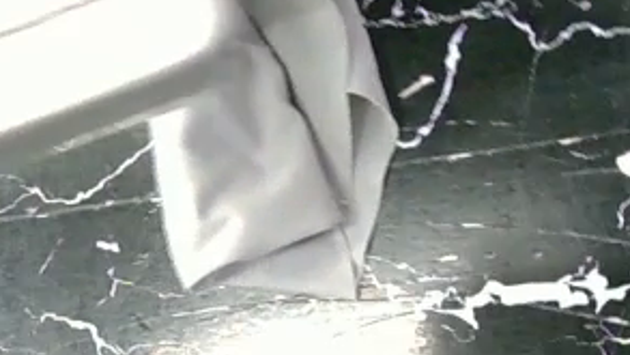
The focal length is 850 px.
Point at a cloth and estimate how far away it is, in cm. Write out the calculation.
Position in the image: (269, 168)
Endpoints: (152, 146), (392, 120)
Size in pixels = sqrt((392 - 152)^2 + (146 - 120)^2) = 241 px
Actual size: about 6.9 cm
Distance from the camera = focal length * actual size / size in pixels = 850 * 6.9 / 241 = 24.3 cm
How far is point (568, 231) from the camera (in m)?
0.239
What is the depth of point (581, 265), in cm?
23.9
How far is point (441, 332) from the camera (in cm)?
25.1
